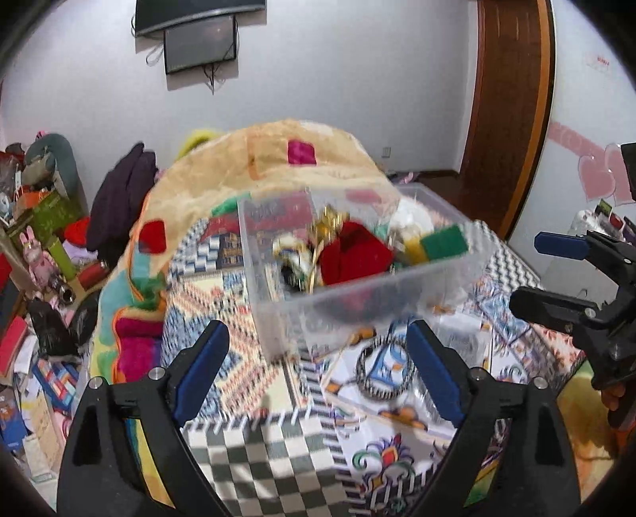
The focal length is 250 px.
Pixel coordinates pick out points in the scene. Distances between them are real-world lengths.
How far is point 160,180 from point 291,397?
712 millimetres

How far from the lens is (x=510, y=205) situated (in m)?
0.983

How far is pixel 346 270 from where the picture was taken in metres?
0.217

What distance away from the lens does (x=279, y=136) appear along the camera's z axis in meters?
0.645

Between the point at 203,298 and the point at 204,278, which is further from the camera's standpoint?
the point at 204,278

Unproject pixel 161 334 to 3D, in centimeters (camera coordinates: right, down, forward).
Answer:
(-27.1, 13.4, 34.4)

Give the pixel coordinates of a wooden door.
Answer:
(512, 99)

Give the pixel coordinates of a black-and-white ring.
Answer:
(381, 365)

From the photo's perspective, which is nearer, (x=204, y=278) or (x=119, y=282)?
(x=204, y=278)

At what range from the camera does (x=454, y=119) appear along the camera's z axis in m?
1.665

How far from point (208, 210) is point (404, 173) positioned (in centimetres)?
127.3

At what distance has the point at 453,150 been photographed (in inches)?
74.30

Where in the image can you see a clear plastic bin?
(369, 302)

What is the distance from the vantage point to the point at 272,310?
14.6 cm

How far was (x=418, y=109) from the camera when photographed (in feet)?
4.983

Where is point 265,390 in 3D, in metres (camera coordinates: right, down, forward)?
(-0.042, 0.106, 0.171)

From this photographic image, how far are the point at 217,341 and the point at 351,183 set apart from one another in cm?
59.8

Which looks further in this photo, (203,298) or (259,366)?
(203,298)

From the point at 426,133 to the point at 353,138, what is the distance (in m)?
1.309

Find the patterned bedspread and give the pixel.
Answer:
[247, 358]

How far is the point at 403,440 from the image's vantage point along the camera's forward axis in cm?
13.8
